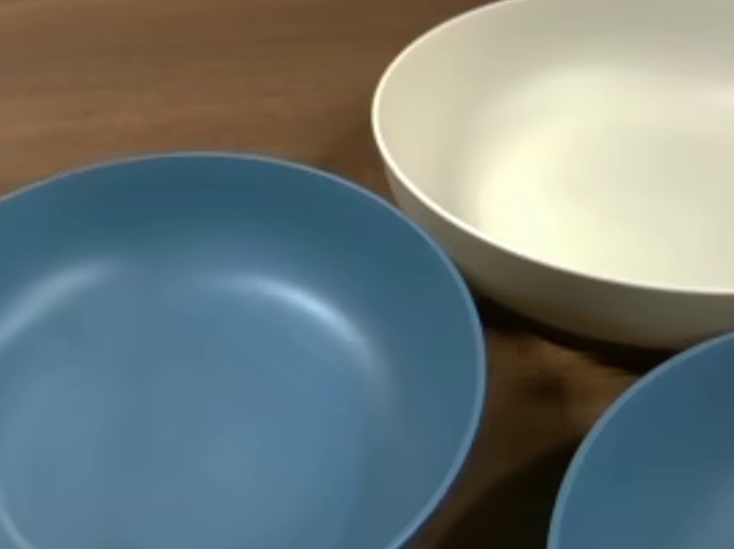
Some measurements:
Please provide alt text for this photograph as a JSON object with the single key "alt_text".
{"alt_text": "Two blue bowls and one cream-coloured bowl on a brown wooden surface."}
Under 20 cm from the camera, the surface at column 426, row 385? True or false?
false
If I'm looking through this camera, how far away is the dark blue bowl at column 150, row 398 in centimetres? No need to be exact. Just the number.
30
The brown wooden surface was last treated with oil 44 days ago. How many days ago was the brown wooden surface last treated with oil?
The wooden surface was last treated with oil 44 days ago.
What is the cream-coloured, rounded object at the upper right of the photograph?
It is a shallow, empty bowl.
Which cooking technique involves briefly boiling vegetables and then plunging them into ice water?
Blanching
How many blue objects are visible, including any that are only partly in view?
Two blue objects
